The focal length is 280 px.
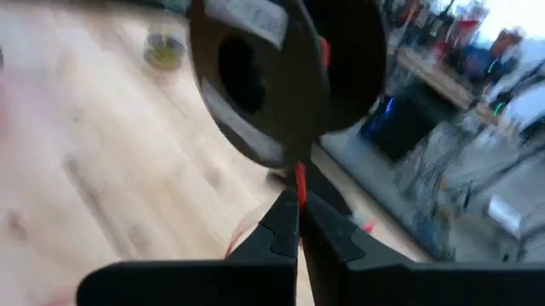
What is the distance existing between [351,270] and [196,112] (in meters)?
0.392

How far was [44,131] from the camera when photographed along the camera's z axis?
279 mm

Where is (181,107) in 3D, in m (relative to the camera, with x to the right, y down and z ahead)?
(-0.135, -0.069, 0.406)

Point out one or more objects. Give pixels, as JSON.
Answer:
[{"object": "thin red cord", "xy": [299, 180]}]

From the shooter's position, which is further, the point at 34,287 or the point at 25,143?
the point at 25,143

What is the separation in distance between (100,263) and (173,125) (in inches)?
7.71

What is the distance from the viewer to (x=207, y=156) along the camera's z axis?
364 mm

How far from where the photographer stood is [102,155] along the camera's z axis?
292 millimetres

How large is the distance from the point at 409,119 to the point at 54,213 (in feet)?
8.072

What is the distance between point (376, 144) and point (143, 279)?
2666 mm

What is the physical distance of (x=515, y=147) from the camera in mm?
2462

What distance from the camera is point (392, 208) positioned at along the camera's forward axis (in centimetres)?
47.0

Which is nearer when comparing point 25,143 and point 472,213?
point 25,143

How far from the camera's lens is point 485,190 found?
8.614ft

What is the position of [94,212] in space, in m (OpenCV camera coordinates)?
(-0.163, 0.053, 0.250)

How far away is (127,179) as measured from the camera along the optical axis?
288mm

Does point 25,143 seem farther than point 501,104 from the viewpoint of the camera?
No

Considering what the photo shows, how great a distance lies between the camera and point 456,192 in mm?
2584
